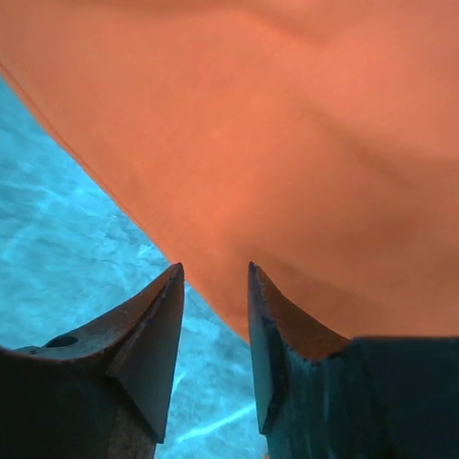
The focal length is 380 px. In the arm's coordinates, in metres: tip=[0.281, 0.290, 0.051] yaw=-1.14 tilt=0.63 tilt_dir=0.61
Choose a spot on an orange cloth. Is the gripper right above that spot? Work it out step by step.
Orange cloth: pixel (336, 143)
Where the gripper would land: (227, 246)
Offset right in the picture ≈ 0.049 m
Offset up in the picture ≈ 0.049 m
Picture right, in the arm's axes = (cos(yaw), sin(yaw)) = (cos(-1.14), sin(-1.14)) = (0.418, -0.909)
Picture up, in the arm's axes = (-sin(yaw), cos(yaw)) = (0.909, 0.418)
Move = offset right × picture right + offset up × picture up = 0.049 × (0.418, -0.909) + 0.049 × (0.909, 0.418) = (0.065, -0.024) m
Target = tip + move = (0.281, 0.290) + (0.065, -0.024) = (0.346, 0.266) m
Length of the move = √(0.065² + (-0.024)²) = 0.069 m
Lined up (within 0.02 m)? 0.069 ≥ 0.02, so no
